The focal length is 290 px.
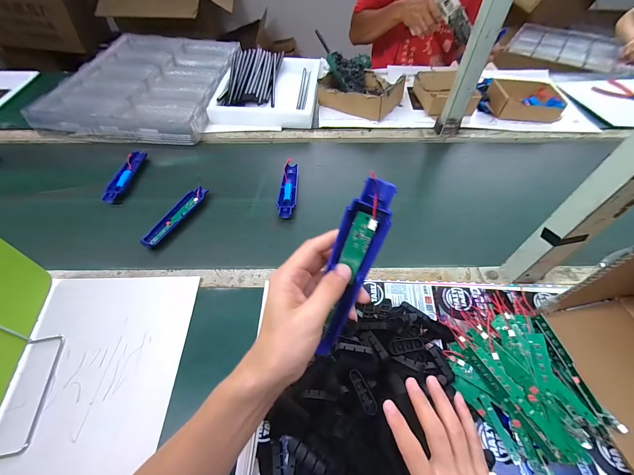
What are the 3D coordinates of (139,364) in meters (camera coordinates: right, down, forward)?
(-0.263, 0.188, 0.425)

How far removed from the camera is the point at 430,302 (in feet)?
1.55

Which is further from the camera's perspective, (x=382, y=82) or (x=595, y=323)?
(x=382, y=82)

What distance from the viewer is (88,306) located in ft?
1.56

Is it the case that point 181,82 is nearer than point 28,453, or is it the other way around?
point 28,453

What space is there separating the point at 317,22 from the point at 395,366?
95.76 inches

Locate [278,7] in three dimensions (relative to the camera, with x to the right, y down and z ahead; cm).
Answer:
(-26.5, -158.4, 197.1)

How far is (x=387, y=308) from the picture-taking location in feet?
1.48

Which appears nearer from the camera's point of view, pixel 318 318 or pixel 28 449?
pixel 318 318

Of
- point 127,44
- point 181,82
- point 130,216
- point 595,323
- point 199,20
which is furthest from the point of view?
point 199,20

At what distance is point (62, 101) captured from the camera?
80.6cm

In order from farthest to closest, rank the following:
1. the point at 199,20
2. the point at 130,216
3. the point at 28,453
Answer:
the point at 199,20
the point at 130,216
the point at 28,453

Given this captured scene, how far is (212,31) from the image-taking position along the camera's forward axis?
1.81 metres

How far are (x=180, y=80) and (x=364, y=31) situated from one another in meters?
0.66

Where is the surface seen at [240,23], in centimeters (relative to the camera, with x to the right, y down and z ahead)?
(-51.1, -142.8, 190.4)

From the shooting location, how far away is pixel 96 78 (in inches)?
36.11

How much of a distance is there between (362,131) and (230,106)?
0.38 meters

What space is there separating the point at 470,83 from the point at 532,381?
2.049 ft

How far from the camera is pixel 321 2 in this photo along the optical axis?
80.69 inches

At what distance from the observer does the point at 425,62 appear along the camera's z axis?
3.621ft

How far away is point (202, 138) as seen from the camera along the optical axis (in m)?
0.77

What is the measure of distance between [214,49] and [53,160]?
649 mm

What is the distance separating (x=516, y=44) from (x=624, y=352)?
152.7 centimetres
